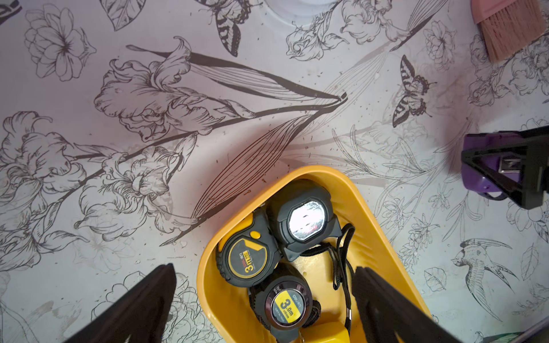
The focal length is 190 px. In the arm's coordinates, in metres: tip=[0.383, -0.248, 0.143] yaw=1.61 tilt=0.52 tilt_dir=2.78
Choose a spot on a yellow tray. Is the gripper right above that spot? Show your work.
Yellow tray: at (224, 299)
Where the gripper would land: (245, 223)
Offset right in the picture ≈ -0.021 m
Offset up in the picture ≈ -0.063 m
Picture right, in the arm's axes = (cos(yaw), sin(yaw)) = (cos(1.61), sin(1.61)) = (-0.039, 0.999)
Picture up, in the arm's axes = (-sin(yaw), cos(yaw)) = (-0.999, -0.039)
Move = offset right · picture right + offset up · picture up = -0.021 · (-0.039, 0.999) + (-0.063) · (-0.999, -0.039) = (0.064, -0.019) m
Goal = tip + move = (0.383, -0.248) + (0.064, -0.019) = (0.447, -0.267) m
Distance to move = √(0.064² + (-0.019)²) = 0.067 m
Lined up (within 0.02 m)? 0.067 ≥ 0.02, so no
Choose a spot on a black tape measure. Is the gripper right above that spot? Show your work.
Black tape measure: at (248, 256)
Where the gripper would land: (245, 223)
Offset right in the picture ≈ 0.003 m
Offset up in the picture ≈ -0.029 m
Picture right, in the arm's axes = (cos(yaw), sin(yaw)) = (cos(1.61), sin(1.61)) = (-0.039, 0.999)
Picture up, in the arm's axes = (-sin(yaw), cos(yaw)) = (-0.999, -0.039)
Move = offset right · picture right + offset up · picture up = 0.003 · (-0.039, 0.999) + (-0.029) · (-0.999, -0.039) = (0.029, 0.004) m
Goal = tip + move = (0.383, -0.248) + (0.029, 0.004) = (0.412, -0.244) m
Distance to move = √(0.029² + 0.004²) = 0.029 m
Lined up (within 0.02 m)? 0.029 ≥ 0.02, so no
